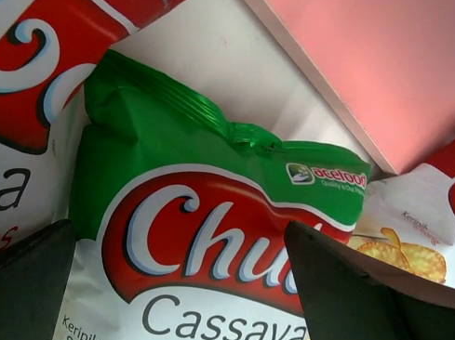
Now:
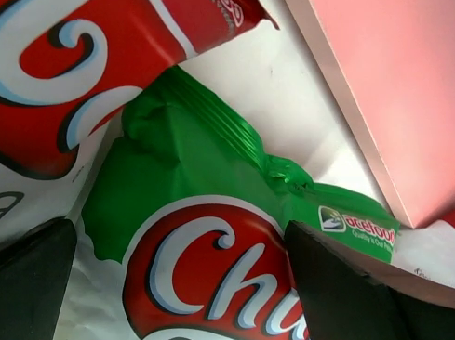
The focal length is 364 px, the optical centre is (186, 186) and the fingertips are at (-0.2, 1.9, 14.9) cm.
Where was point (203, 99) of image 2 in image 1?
[154, 80]
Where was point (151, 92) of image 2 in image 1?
[104, 80]
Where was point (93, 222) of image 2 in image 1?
[72, 208]
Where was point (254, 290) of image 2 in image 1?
[224, 244]
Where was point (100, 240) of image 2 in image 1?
[78, 220]
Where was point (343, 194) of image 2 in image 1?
[312, 148]
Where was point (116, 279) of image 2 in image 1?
[95, 254]
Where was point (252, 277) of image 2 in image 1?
[220, 233]
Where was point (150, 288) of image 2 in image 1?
[129, 256]
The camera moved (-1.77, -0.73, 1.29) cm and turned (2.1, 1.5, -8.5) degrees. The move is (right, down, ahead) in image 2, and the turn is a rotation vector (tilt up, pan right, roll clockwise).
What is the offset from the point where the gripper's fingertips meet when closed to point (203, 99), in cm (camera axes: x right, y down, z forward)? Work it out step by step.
In image 1: (154, 80)
Lens distortion: small
With the camera's turn undone = (154, 80) rotated by (-2.1, -1.5, 8.5) degrees = (160, 90)
Shift in x = 160 − 203 = -43 px
Pixels from centre = 160 − 186 = -26 px
Depth = (focal length × move right − pixels from centre × move ahead) ÷ shift = (364 × (-1.77) − (-26) × 1.29) ÷ (-43) = (-644.28 − (-33.54)) ÷ (-43) = -610.74 ÷ (-43) = 14.2 cm
Right of the camera = (x − centre x) × depth ÷ focal length = (203 − 186) × 14.2 ÷ 364 = 0.7 cm
Down from the camera = (y − centre y) × depth ÷ focal length = (99 − 186) × 14.2 ÷ 364 = -3.4 cm
Offset = (right, down, depth) − fingertips = (0.7, -3.4, 14.2) − (-0.2, 1.9, 14.9) = (0.9, -5.3, -0.7) cm
If I closed now, would that point be between the fingertips? no
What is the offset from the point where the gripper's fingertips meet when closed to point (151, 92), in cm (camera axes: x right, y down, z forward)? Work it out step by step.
In image 1: (104, 80)
Lens distortion: small
With the camera's turn undone = (104, 80) rotated by (-2.1, -1.5, 8.5) degrees = (110, 82)
Shift in x = 110 − 151 = -41 px
Pixels from centre = 110 − 186 = -76 px
Depth = (focal length × move right − pixels from centre × move ahead) ÷ shift = (364 × (-1.77) − (-76) × 1.29) ÷ (-41) = (-644.28 − (-98.04)) ÷ (-41) = -546.24 ÷ (-41) = 13.3 cm
Right of the camera = (x − centre x) × depth ÷ focal length = (151 − 186) × 13.3 ÷ 364 = -1.3 cm
Down from the camera = (y − centre y) × depth ÷ focal length = (92 − 186) × 13.3 ÷ 364 = -3.4 cm
Offset = (right, down, depth) − fingertips = (-1.3, -3.4, 13.3) − (-0.2, 1.9, 14.9) = (-1.1, -5.3, -1.6) cm
If I closed now, would that point be between the fingertips? no
